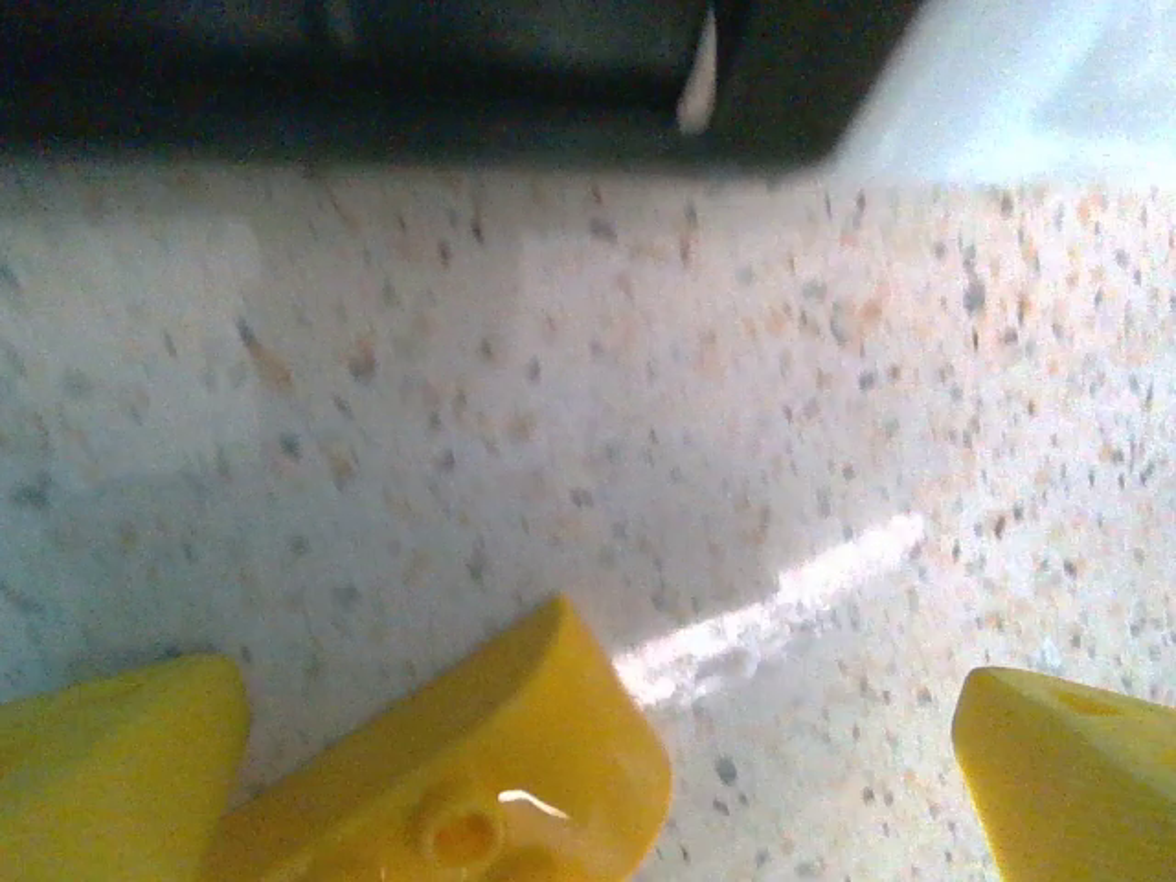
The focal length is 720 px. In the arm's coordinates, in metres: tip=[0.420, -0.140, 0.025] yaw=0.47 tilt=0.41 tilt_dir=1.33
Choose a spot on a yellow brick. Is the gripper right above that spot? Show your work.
Yellow brick: pixel (462, 792)
Spot straight below the gripper: (595, 698)
Gap right in the picture ≈ -0.018 m
Gap up in the picture ≈ -0.004 m
Picture right, in the arm's axes = (cos(yaw), sin(yaw)) = (cos(0.47), sin(0.47)) = (0.892, 0.453)
Picture up, in the arm's axes = (-sin(yaw), cos(yaw)) = (-0.453, 0.892)
Move = gap right × picture right + gap up × picture up = -0.018 × (0.892, 0.453) + (-0.004) × (-0.453, 0.892) = (-0.014, -0.012) m
New position = tip + move = (0.420, -0.140) + (-0.014, -0.012) = (0.406, -0.152) m
Distance to move = √((-0.014)² + (-0.012)²) = 0.018 m
Lined up (within 0.02 m)? 0.018 < 0.02, so yes
